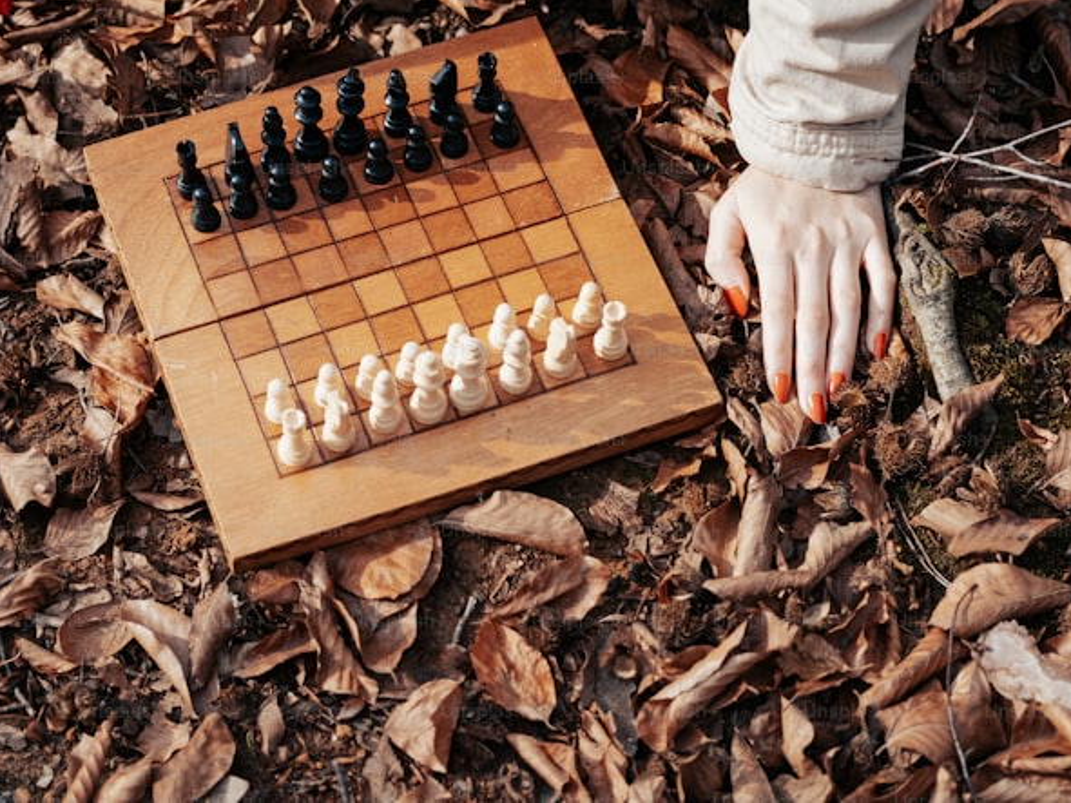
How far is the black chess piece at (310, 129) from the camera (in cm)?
256.8
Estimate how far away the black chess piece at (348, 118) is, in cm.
256.1
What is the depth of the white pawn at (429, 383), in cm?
228.9
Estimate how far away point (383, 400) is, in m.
2.275
